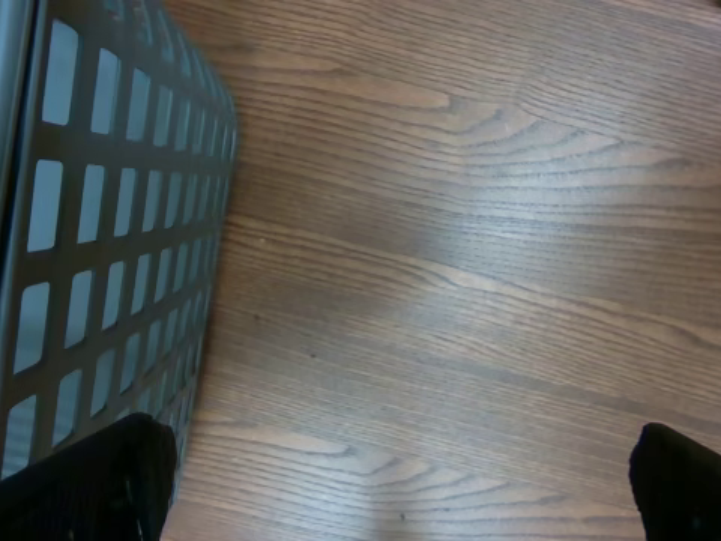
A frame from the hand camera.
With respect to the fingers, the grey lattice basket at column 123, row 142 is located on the left.
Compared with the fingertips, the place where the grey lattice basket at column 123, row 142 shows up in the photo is higher.
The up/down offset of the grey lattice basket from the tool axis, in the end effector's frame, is 38 mm up.
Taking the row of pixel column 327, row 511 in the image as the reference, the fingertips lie above it.
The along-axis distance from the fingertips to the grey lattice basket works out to 104 mm.
